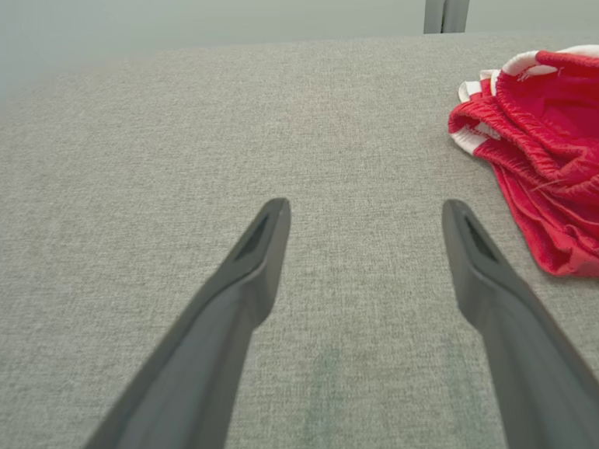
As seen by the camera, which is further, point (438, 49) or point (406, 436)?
point (438, 49)

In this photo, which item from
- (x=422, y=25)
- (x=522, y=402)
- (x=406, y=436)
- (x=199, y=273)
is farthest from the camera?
(x=422, y=25)

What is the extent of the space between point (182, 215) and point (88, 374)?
0.270 ft

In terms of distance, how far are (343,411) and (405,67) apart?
257 mm

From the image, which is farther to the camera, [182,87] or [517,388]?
[182,87]

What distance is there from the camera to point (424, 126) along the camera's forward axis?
23.1 cm

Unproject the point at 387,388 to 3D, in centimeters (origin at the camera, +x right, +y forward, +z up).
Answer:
(3.3, 14.2, -6.1)

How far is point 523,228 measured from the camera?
16.7 centimetres

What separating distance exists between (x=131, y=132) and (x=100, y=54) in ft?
1.670

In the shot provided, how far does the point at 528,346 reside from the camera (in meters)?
0.063

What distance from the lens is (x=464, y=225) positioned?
0.090m

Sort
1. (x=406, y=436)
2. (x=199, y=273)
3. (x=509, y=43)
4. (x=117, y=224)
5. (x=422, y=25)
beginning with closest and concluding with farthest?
(x=406, y=436)
(x=199, y=273)
(x=117, y=224)
(x=509, y=43)
(x=422, y=25)

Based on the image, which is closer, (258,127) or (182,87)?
(258,127)

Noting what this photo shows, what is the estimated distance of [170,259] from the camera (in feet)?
0.639

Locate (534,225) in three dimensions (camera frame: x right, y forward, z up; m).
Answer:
(0.111, 0.165, -0.001)

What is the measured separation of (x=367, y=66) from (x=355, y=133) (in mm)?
100

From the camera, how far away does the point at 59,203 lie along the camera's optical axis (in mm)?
236

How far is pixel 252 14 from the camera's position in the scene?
23.99 inches

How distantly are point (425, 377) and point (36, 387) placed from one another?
0.153m

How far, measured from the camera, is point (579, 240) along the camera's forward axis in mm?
145

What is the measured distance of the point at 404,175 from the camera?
20.6 centimetres

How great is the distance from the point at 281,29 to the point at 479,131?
1.709 feet

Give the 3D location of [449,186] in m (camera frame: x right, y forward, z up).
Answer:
(0.082, 0.195, 0.021)
